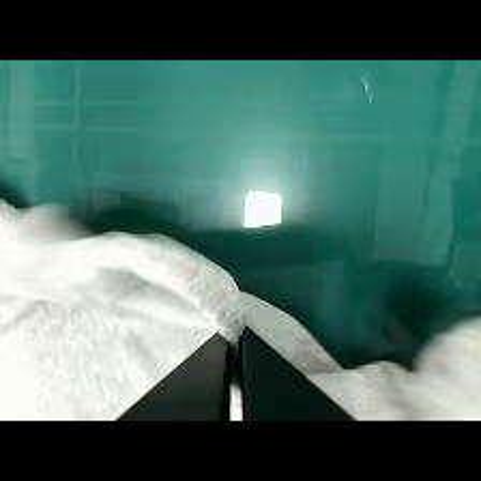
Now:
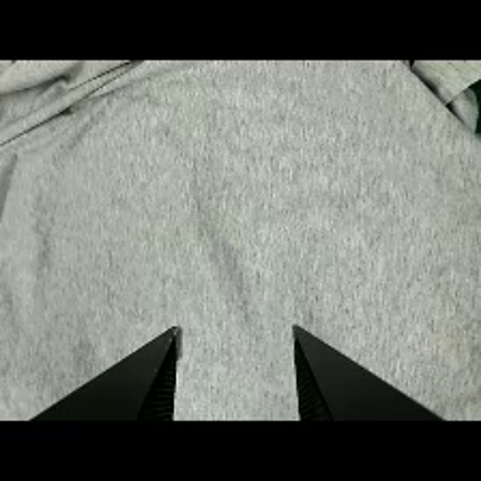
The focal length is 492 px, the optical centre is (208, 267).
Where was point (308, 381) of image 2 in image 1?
on the gripper
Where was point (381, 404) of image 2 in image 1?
on the gripper
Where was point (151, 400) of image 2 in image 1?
on the gripper
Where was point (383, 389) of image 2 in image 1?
on the gripper
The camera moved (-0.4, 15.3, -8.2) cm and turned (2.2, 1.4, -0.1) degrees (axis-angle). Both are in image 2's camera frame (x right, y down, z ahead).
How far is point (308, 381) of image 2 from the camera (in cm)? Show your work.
In image 1: it moves with the camera, so can't triangulate
Estimated depth: about 14.8 cm
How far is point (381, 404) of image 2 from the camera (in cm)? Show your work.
In image 1: it moves with the camera, so can't triangulate
Estimated depth: about 11.3 cm
